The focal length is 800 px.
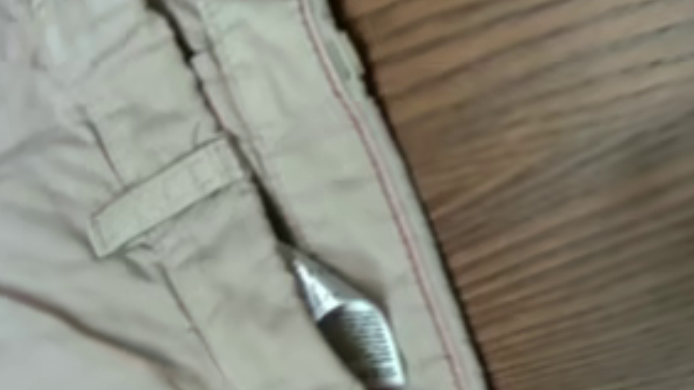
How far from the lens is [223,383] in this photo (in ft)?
0.794

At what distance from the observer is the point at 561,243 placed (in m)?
0.191

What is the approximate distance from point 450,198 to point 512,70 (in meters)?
0.037

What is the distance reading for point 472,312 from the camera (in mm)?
208

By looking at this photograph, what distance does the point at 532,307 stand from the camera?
19.9 centimetres

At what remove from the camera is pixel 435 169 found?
0.669ft

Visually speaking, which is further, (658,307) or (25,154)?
(25,154)

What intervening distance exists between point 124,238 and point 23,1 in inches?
3.12

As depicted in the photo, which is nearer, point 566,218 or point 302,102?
point 566,218

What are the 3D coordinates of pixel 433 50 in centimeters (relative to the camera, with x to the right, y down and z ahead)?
(2.2, -3.6, 19.7)

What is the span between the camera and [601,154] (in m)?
0.181

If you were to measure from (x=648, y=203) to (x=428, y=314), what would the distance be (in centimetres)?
6.5

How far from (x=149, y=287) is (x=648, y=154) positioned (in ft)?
0.508

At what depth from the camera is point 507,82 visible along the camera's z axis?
0.189 m

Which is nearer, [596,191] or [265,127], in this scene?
[596,191]

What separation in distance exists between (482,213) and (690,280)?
0.052 m

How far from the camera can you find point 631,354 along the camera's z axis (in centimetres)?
18.9

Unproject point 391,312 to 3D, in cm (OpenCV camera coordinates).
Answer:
(1.3, 3.1, 21.6)

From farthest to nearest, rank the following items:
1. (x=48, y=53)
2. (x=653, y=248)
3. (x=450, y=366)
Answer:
(x=48, y=53) > (x=450, y=366) > (x=653, y=248)

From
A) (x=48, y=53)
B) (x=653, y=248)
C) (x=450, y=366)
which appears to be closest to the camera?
(x=653, y=248)

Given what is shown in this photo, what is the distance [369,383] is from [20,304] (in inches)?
5.12

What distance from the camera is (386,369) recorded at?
0.219 metres

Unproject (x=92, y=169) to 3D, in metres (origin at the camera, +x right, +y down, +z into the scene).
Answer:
(-0.077, -0.008, 0.257)
